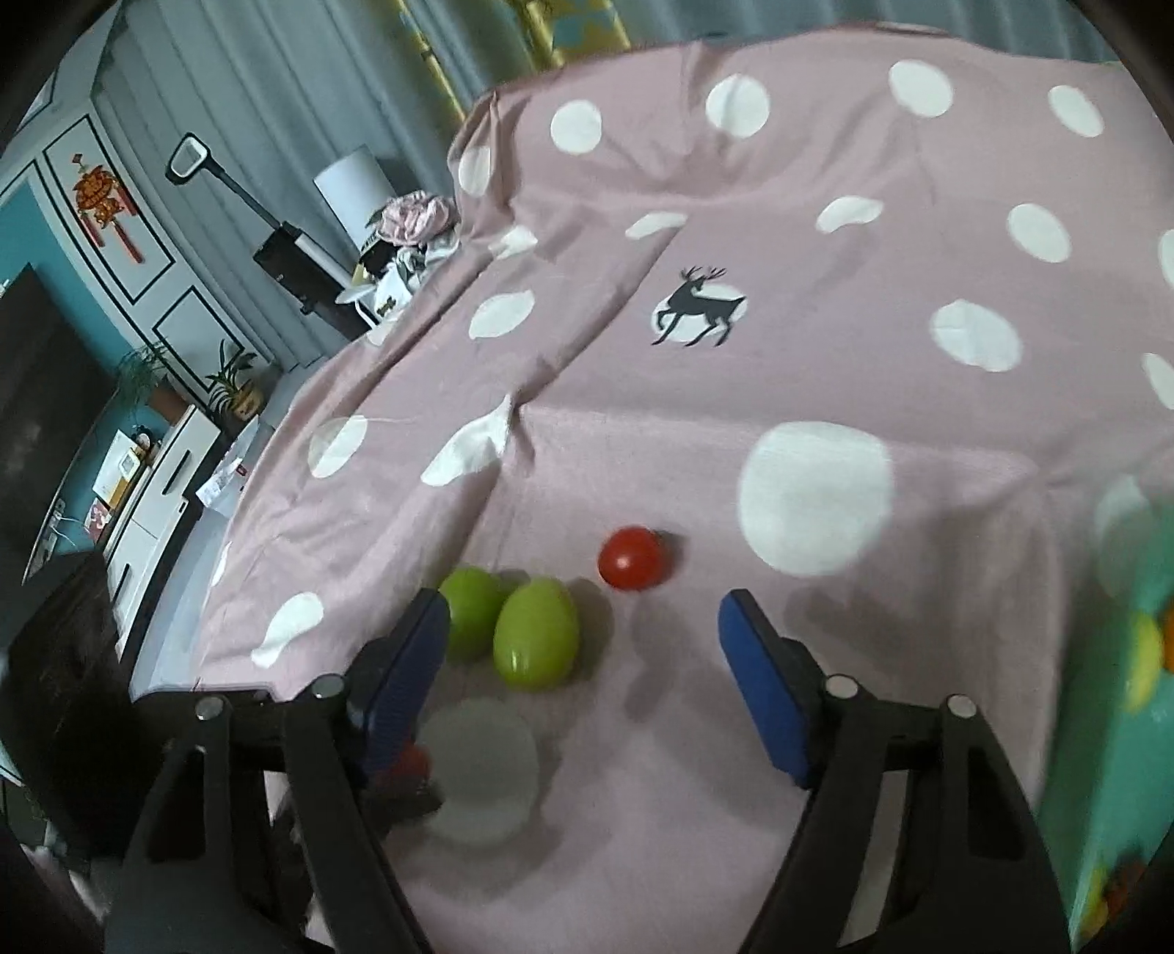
Q1. Does moving the white cylinder at x=352, y=183 a short way to the left in the image take it farther from the green fruit at x=536, y=641?
A1. Yes

Q2. With equal real widths, which would appear wider in the image: the green fruit at x=536, y=641 or the white cylinder at x=352, y=183?
A2. The green fruit

Q3. If depth is the z coordinate along the optical axis, pointing away from the lens, is the depth of the white cylinder at x=352, y=183 higher than that of the green fruit at x=536, y=641?
A3. Yes

Q4. I want a half-size crop that excludes the white cylinder at x=352, y=183. Which half do I discard, right or left?
A4. Left

